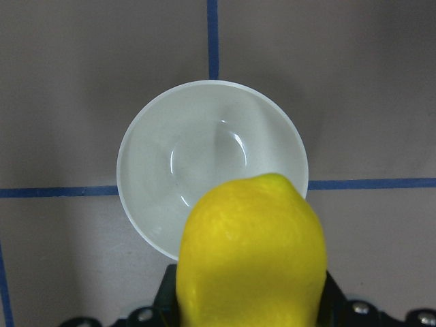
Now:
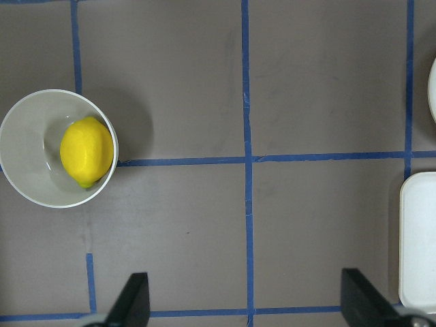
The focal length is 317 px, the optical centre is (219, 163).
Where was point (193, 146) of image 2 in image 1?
[381, 162]
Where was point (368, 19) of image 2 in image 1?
out of view
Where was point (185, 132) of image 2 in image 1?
[371, 141]
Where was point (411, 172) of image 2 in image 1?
out of view
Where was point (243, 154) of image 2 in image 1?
out of view
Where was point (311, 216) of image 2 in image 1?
out of view
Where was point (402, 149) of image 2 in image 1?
out of view
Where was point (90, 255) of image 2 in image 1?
hidden
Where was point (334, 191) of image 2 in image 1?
out of view
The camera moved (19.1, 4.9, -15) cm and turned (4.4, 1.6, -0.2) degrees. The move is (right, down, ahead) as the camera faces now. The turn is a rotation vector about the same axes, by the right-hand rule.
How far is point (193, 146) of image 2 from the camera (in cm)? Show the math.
Same point in image 1: (381, 162)
Lens distortion: small
Without the rotation = (381, 162) rotated by (-4.4, -1.6, 0.2) degrees = (370, 187)
Disparity in x = 370 - 193 = 177 px
Pixels from centre = 370 - 219 = 151 px
Depth = (focal length * move right - pixels from centre * move ahead) / disparity = (317 * 19.1 - 151 * (-15)) / 177 = (6054.7 - (-2265)) / 177 = 8319.7 / 177 = 47.0 cm
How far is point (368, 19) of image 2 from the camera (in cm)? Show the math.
Same point in image 1: out of view, so can't triangulate
Depth by eye: about 44.9 cm
